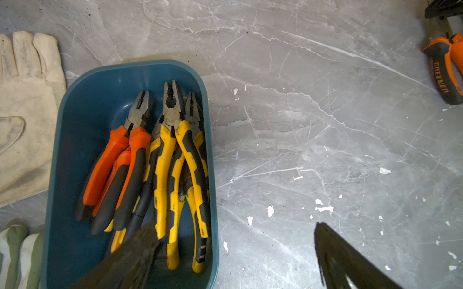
Vertical direction from the gripper's centerline to the teal storage box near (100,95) in wrist view: Up.
the teal storage box left/right from fingers: 17 centimeters to the left.
the teal storage box z distance from camera: 21 centimeters.
